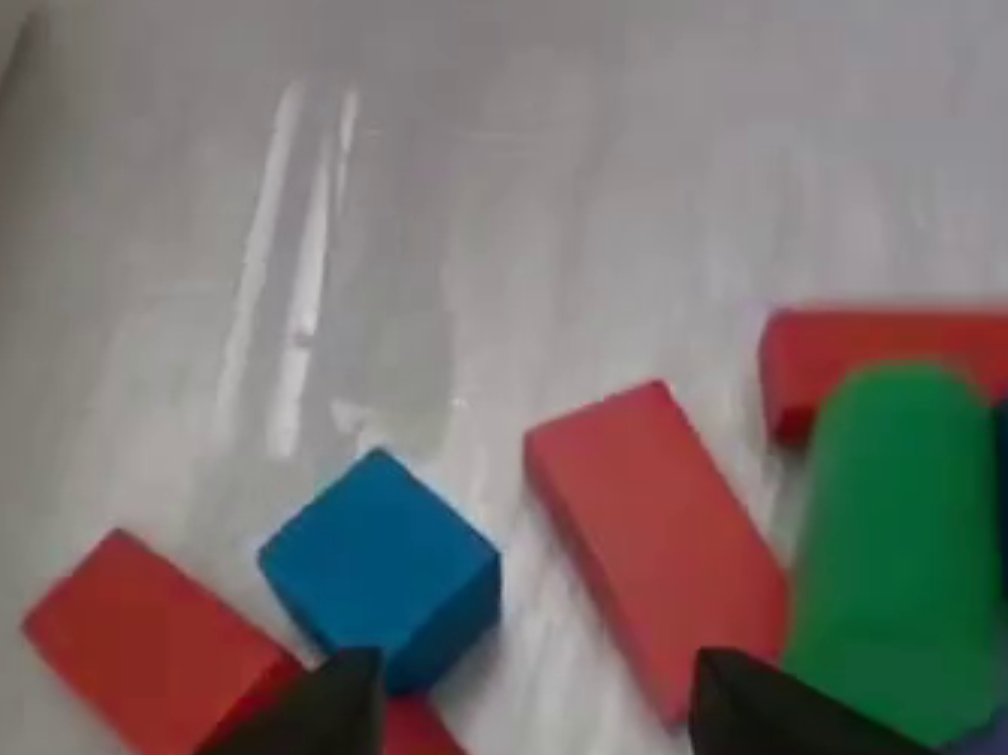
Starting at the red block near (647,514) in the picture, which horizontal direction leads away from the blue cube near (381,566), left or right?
right
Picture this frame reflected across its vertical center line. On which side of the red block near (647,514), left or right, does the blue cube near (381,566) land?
right
